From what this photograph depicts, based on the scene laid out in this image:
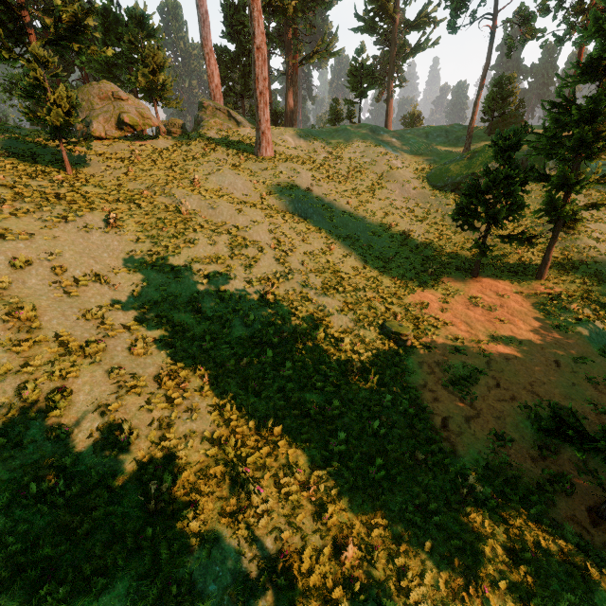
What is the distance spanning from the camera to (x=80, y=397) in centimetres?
814

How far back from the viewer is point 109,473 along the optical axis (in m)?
7.04

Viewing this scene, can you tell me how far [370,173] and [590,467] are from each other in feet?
89.4

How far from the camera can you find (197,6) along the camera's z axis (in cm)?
3434

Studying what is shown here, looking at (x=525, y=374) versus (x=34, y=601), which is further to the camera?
(x=525, y=374)

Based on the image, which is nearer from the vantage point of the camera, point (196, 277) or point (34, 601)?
point (34, 601)

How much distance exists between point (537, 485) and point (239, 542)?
29.3ft

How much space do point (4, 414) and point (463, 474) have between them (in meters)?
12.3

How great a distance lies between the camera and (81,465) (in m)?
6.95

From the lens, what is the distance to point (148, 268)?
13.7 m

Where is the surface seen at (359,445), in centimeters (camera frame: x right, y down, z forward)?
(175, 443, 942)

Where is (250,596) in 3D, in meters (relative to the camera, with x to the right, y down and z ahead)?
(-1.02, 5.68, 5.87)

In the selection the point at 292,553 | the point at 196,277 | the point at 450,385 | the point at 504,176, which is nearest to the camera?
the point at 292,553

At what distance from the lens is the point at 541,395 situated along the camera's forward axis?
39.2 ft

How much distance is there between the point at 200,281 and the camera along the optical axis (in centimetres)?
1382

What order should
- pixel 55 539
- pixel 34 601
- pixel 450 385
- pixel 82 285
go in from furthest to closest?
pixel 450 385 > pixel 82 285 > pixel 55 539 > pixel 34 601

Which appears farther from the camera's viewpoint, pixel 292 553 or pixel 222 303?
pixel 222 303

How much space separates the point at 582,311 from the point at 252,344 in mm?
17293

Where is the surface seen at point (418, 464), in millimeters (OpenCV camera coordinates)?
(3490, 4858, 9117)

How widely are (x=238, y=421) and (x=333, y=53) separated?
5040 cm

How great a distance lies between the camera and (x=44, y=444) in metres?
7.08

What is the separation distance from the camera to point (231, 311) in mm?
13195

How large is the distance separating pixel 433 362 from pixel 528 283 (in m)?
10.3
